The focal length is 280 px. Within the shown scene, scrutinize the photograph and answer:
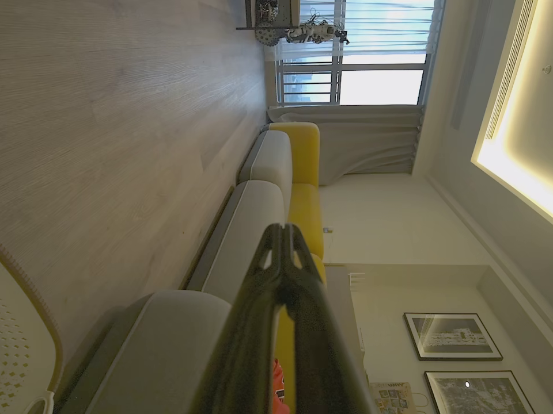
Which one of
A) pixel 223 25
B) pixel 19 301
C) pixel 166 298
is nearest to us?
pixel 19 301

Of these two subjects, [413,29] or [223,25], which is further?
[413,29]

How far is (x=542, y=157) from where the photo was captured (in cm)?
238.8

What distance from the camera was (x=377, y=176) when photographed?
3.965m

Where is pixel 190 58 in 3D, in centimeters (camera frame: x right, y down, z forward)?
(-38.3, -65.9, 123.3)

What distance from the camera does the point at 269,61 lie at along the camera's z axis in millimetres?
3440

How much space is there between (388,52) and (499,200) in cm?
220.7

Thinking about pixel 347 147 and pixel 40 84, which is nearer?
pixel 40 84

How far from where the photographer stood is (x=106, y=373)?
0.563 metres

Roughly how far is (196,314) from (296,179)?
8.397 feet

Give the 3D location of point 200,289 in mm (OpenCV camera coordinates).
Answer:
(-286, 311, 1081)

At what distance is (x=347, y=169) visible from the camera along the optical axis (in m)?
3.802

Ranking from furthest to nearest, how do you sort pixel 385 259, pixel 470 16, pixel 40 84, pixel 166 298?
pixel 470 16, pixel 385 259, pixel 166 298, pixel 40 84

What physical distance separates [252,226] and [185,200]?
14.66 inches

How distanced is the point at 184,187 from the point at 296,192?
184.7 centimetres

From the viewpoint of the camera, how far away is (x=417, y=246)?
2649 mm

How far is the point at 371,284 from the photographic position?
8.422 ft

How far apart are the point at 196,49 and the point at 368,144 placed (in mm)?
2930

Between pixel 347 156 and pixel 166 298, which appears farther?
pixel 347 156

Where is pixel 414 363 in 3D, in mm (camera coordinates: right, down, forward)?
(988, 1126, 1977)

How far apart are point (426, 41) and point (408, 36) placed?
9.78 inches

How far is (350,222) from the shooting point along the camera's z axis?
9.906ft

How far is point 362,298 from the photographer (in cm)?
248.2
